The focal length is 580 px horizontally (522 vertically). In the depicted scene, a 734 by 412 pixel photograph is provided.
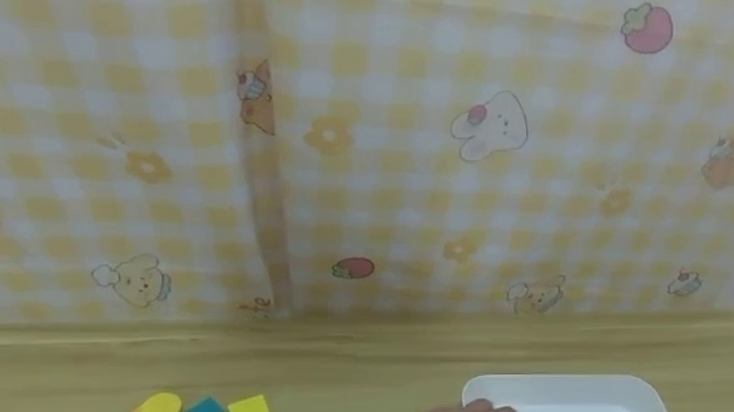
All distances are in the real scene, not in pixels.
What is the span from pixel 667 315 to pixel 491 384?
11.04 inches

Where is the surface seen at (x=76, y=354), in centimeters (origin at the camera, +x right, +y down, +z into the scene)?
(-27.2, 15.9, 60.3)

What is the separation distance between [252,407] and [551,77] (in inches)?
15.69

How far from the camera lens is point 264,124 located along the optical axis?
1.618 feet

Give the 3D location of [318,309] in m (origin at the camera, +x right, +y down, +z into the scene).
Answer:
(-0.049, 0.122, 0.628)

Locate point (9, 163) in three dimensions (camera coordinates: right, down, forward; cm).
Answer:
(-27.1, -3.5, 50.4)

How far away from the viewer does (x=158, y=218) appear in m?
0.538

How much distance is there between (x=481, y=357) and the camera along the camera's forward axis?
0.578 m

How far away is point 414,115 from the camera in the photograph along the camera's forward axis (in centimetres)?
46.1

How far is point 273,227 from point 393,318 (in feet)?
0.590

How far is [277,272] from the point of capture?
58.3 centimetres

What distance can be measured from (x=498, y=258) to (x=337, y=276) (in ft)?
0.525

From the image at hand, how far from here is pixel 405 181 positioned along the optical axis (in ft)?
1.644

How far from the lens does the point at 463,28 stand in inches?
16.70

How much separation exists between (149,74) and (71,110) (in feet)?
0.225

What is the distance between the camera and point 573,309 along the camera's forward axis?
635mm

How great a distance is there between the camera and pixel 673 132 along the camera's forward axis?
50.3cm

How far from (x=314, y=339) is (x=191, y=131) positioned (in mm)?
263
